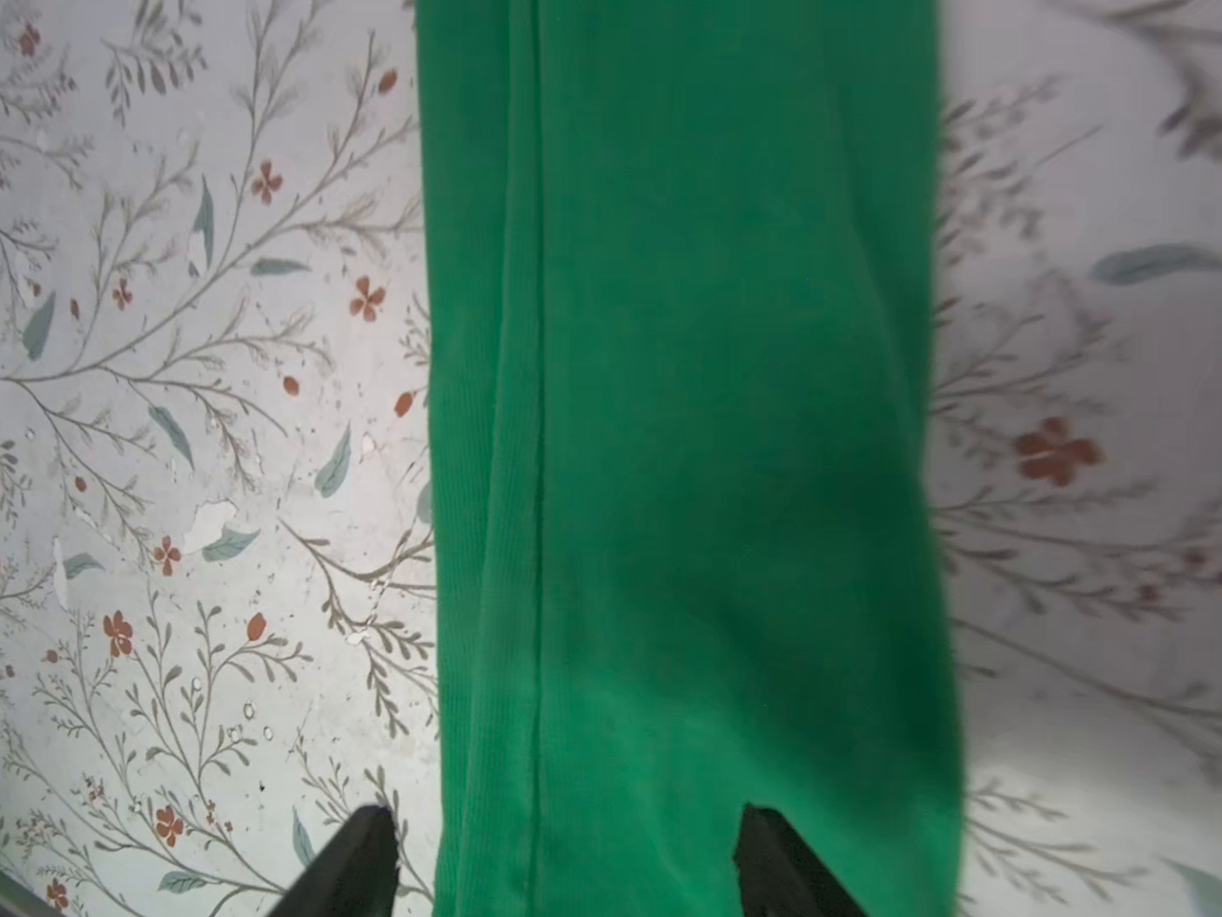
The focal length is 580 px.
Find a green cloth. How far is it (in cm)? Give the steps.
Location: (681, 161)
Endpoints: (435, 524), (926, 516)
Size in the image = √((926 − 435)² + (524 − 516)²) = 491 px
True size ≈ 13.1 cm
Depth = focal length × true size / size in the image = 580 × 13.1 / 491 = 15.5 cm
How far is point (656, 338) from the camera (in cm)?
14.9
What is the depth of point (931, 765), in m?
0.133
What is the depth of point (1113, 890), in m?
0.124
